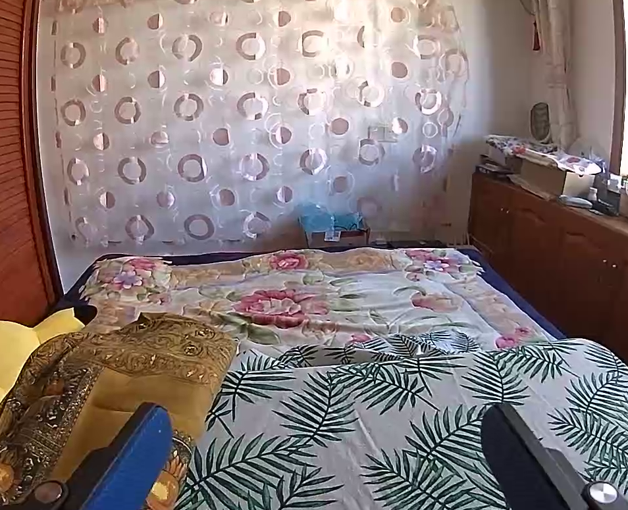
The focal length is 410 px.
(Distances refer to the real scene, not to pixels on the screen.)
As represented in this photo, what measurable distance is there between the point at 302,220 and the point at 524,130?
142.9 centimetres

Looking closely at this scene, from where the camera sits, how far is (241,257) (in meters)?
1.426

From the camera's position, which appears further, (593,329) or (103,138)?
(103,138)

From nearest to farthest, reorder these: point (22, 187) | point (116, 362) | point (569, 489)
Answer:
point (569, 489)
point (116, 362)
point (22, 187)

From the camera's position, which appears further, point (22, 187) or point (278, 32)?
point (278, 32)

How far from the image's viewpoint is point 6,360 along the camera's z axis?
0.521 m

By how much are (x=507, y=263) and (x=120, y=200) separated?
6.433 ft

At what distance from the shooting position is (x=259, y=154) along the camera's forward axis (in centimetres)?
194.3

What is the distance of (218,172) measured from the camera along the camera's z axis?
1931 millimetres

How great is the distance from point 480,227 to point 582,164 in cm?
70.1

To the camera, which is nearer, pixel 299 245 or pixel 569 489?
pixel 569 489

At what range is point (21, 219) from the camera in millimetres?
914

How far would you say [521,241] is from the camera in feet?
5.817

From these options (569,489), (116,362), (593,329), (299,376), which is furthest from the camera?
(593,329)

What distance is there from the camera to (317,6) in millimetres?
1744

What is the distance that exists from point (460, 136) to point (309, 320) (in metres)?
1.546

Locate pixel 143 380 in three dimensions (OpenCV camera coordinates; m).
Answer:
(-0.151, 0.106, 0.323)

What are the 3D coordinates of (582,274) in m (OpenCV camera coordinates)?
(1.074, 0.049, 1.375)

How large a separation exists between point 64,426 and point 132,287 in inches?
37.41

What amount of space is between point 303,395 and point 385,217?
183.2 cm

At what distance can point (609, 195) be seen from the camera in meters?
1.496

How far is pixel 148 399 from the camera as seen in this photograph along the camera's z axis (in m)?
0.302

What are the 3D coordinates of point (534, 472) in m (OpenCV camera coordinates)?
(0.049, 0.047, 0.071)
